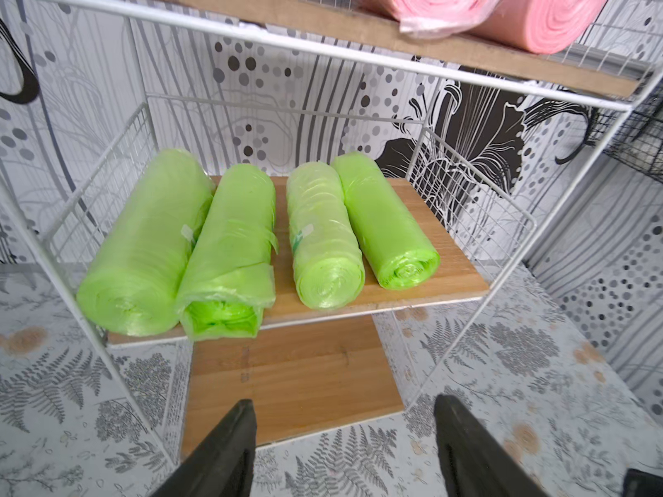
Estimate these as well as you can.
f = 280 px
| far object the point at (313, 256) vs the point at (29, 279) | point at (29, 279) |
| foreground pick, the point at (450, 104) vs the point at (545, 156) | point at (450, 104) |
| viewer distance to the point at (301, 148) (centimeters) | 47.1 |
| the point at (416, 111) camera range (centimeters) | 46.2 |
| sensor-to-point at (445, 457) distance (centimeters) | 6.9 |
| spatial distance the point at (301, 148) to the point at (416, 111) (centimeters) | 20.0 |
